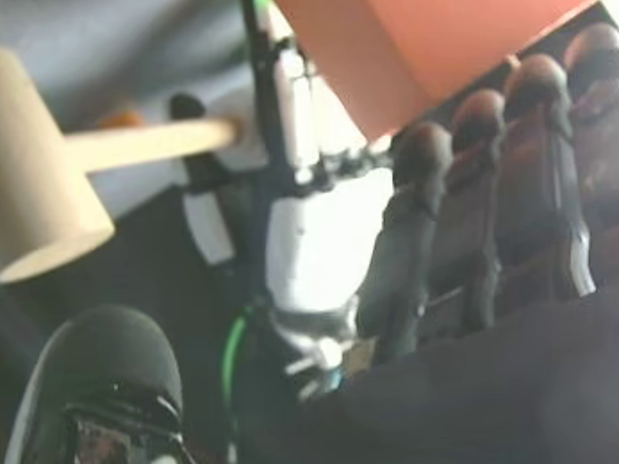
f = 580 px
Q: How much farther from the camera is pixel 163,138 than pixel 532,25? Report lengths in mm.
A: 117 mm
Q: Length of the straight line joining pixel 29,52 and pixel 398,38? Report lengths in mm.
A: 160 mm
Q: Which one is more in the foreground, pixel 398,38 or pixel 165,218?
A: pixel 398,38
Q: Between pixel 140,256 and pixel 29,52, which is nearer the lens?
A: pixel 29,52
